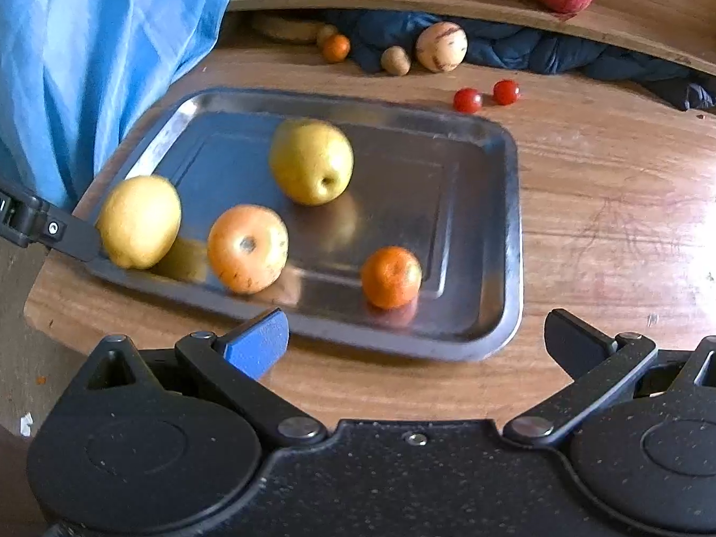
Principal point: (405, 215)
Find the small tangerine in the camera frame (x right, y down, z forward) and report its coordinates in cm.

(-1.1, 3.0, 20.6)

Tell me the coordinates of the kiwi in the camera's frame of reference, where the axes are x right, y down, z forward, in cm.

(-1.5, -14.8, 35.7)

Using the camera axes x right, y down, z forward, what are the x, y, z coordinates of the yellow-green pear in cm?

(-5.9, -3.4, 23.1)

